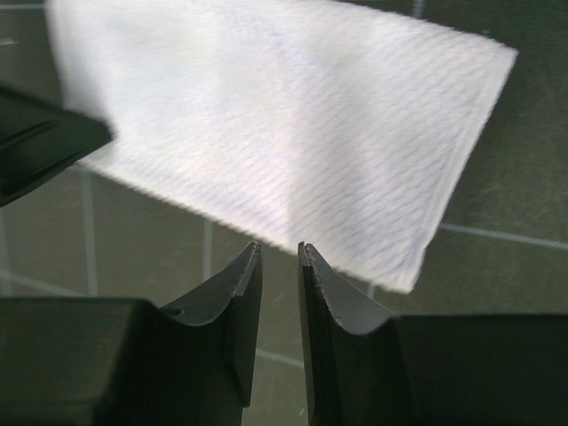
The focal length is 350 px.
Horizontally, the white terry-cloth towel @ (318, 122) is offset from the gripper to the right.
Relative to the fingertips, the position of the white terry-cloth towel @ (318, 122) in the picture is higher.
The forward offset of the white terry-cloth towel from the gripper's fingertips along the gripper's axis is 0.070 m.
